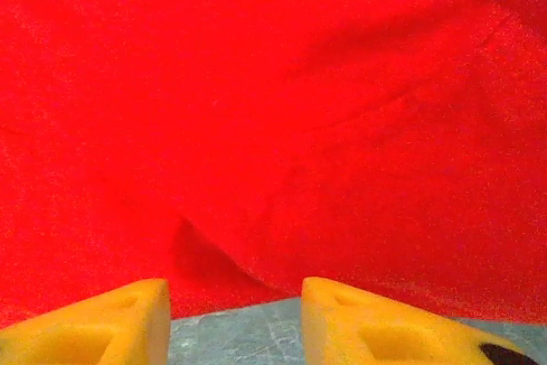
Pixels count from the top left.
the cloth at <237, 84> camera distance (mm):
150
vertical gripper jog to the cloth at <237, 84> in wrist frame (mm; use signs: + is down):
-22
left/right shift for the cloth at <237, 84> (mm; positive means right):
1
